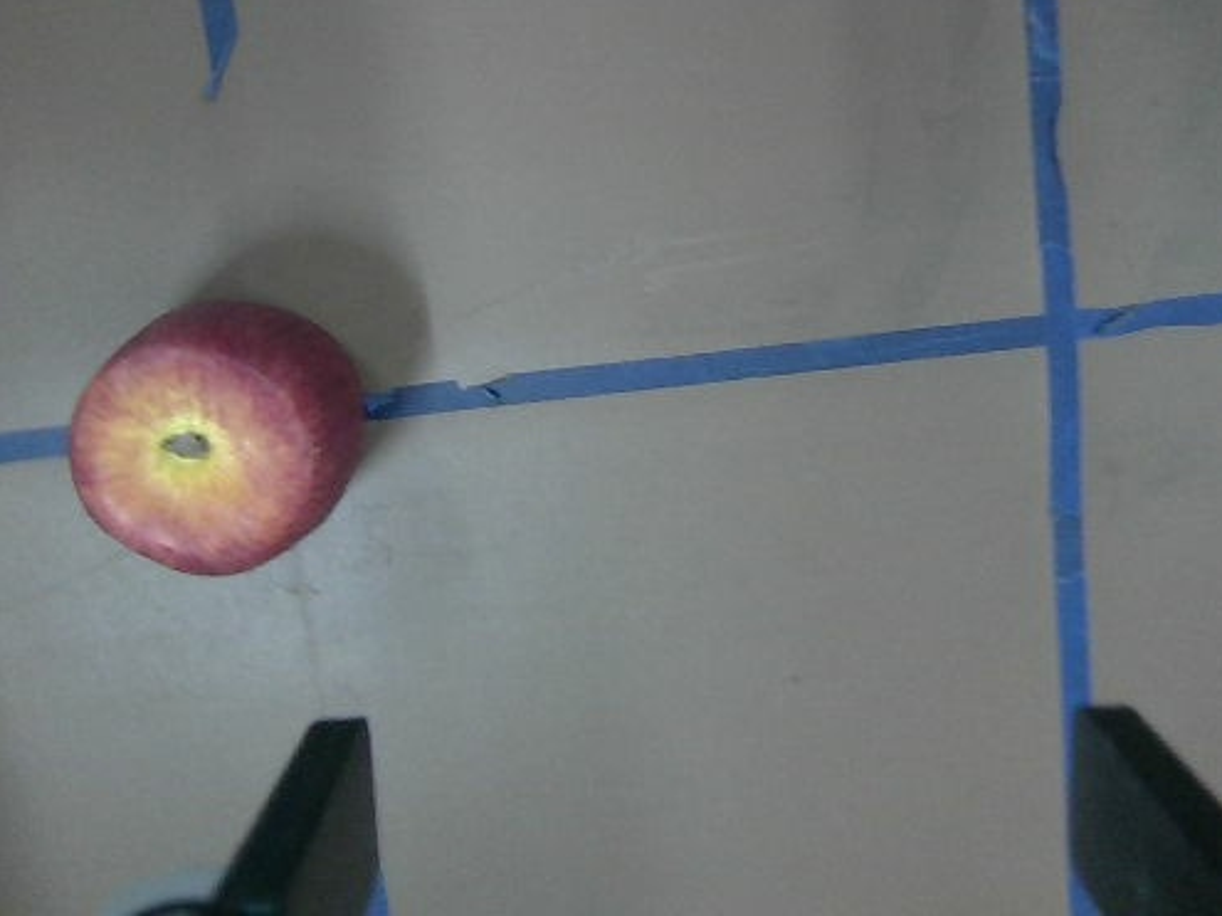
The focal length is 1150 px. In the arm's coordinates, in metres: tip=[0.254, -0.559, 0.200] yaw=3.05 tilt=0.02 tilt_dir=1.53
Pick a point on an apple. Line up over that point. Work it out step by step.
Apple: at (220, 428)
Spot straight below the gripper: (668, 420)
Offset right in the image ≈ -0.119 m
Offset up in the image ≈ 0.013 m
Image right, in the arm's axes = (cos(yaw), sin(yaw)) = (cos(3.05), sin(3.05)) = (-0.996, 0.091)
Image up, in the arm's axes = (-sin(yaw), cos(yaw)) = (-0.091, -0.996)
Move = offset right · image right + offset up · image up = -0.119 · (-0.996, 0.091) + 0.013 · (-0.091, -0.996) = (0.117, -0.024) m
Goal = tip + move = (0.254, -0.559) + (0.117, -0.024) = (0.371, -0.583) m
Distance to move = √(0.117² + (-0.024)²) = 0.119 m
Lined up to begin with (within 0.02 m)? 0.119 ≥ 0.02, so no
